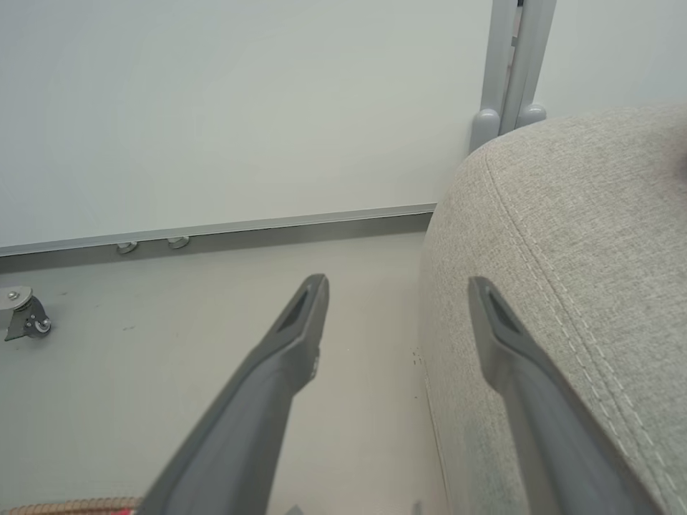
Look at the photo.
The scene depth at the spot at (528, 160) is 20.5 centimeters.
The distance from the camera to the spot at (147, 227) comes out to 62.3 centimeters.
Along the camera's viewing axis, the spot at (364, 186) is 56.1 centimeters out.
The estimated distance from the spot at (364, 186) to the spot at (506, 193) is 37.6 centimeters.
